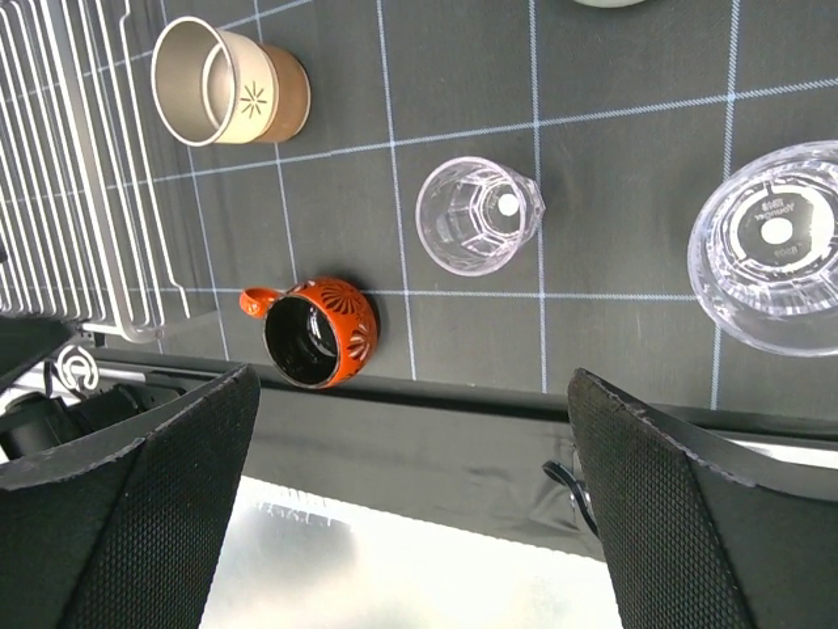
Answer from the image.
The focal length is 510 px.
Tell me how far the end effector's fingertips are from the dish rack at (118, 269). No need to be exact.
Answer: 36 cm
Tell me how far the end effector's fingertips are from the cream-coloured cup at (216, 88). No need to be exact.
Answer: 34 cm
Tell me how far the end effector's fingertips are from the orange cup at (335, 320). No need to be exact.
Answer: 22 cm
